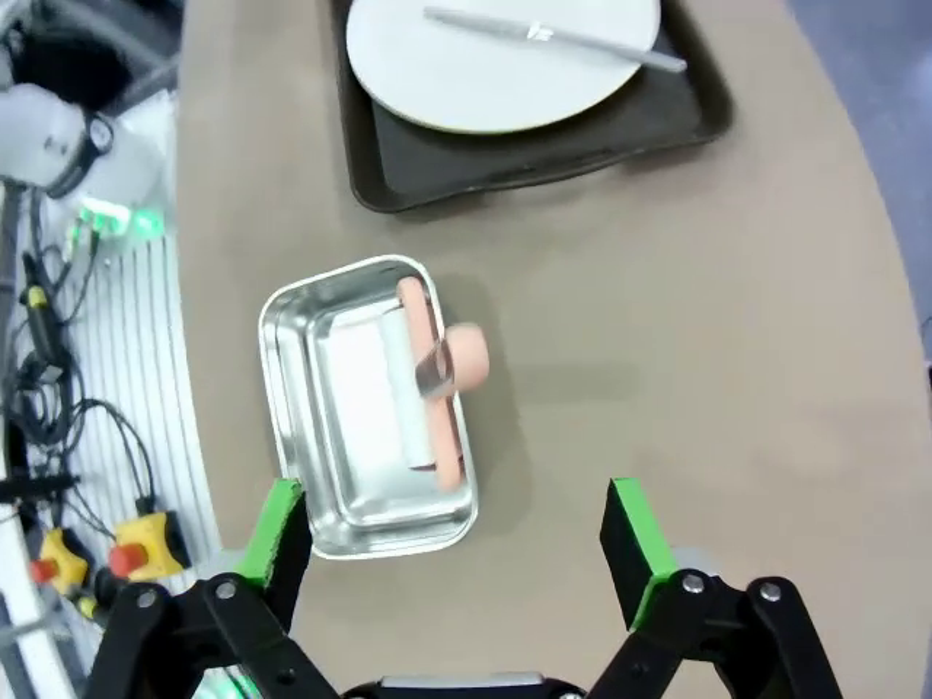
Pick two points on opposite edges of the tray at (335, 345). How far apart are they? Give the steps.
True size ≈ 18.7 cm
Edges: (334, 271), (397, 555)
Size in the image = √((397 - 334)² + (555 - 271)²) = 291 px
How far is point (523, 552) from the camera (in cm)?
35.2
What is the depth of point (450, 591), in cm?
36.1
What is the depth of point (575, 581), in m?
0.343
